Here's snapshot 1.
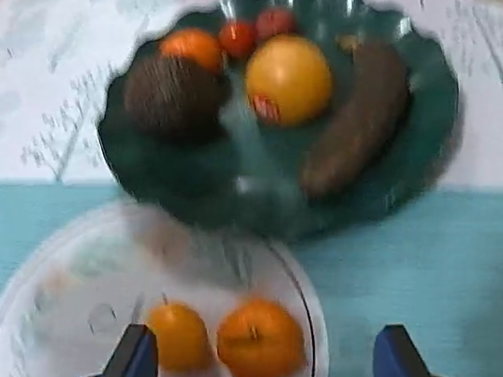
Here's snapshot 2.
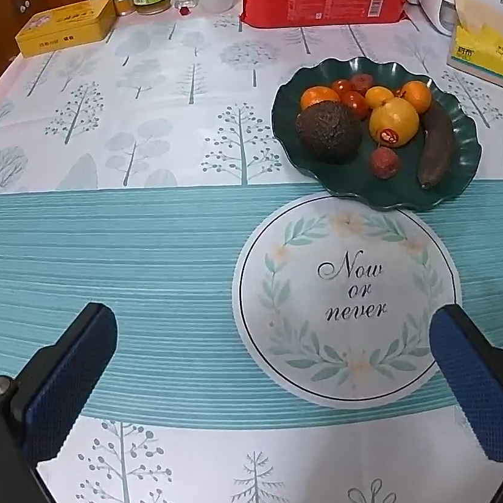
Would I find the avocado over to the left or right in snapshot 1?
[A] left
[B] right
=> A
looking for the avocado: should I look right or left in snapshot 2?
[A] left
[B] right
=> B
